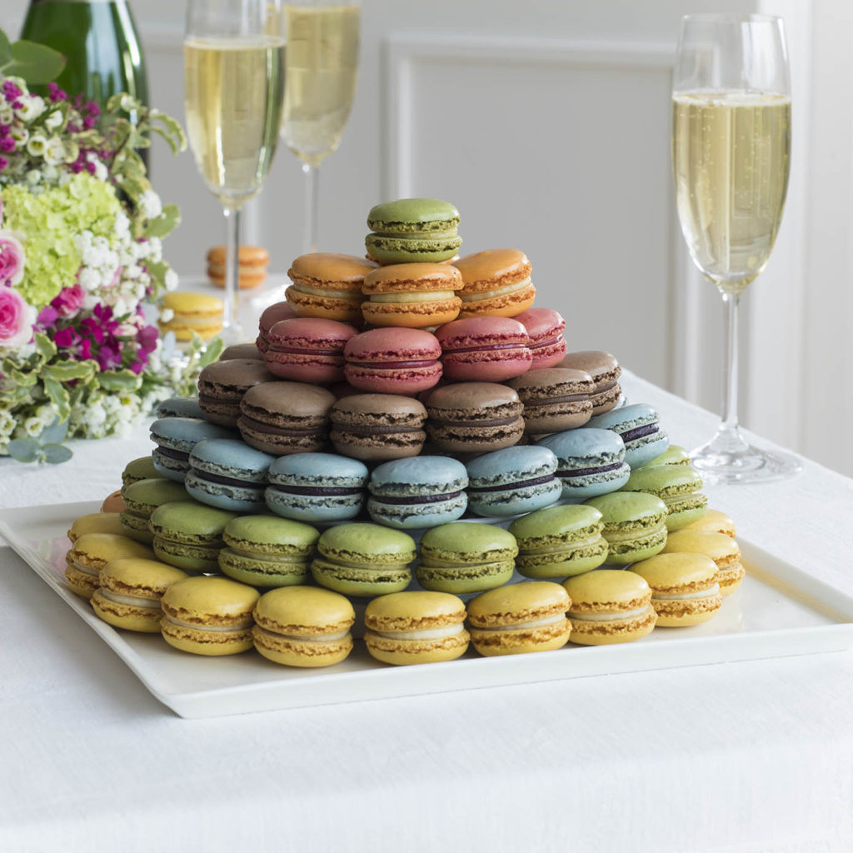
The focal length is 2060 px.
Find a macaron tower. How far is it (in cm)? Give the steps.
Position in the image: (410, 480)
Edges: (72, 531), (690, 469)
Size in pixels = sqrt((690 - 72)^2 + (531 - 469)^2) = 621 px
Actual size: about 27.1 cm
Distance from the camera = focal length * actual size / size in pixels = 2060 * 27.1 / 621 = 89.9 cm
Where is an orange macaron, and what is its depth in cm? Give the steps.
Position in the image: (412, 295)
Edges: (361, 303), (461, 288)
Size in pixels = sqrt((461 - 361)^2 + (303 - 288)^2) = 101 px
Actual size: about 4.5 cm
Distance from the camera = focal length * actual size / size in pixels = 2060 * 4.5 / 101 = 91.8 cm
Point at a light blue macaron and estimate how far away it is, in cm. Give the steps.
Position in the image: (317, 487)
Edges: (267, 487), (366, 487)
Size in pixels = 366 - 267 = 99 px
Actual size: about 4.2 cm
Distance from the camera = focal length * actual size / size in pixels = 2060 * 4.2 / 99 = 87.4 cm
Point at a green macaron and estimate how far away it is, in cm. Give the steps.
Position in the image: (363, 560)
Edges: (313, 560), (414, 559)
Size in pixels = sqrt((414 - 313)^2 + (560 - 559)^2) = 101 px
Actual size: about 4.2 cm
Distance from the camera = focal length * actual size / size in pixels = 2060 * 4.2 / 101 = 85.7 cm
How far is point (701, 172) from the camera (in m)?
1.258
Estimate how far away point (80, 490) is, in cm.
119.8
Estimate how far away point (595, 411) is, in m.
0.963
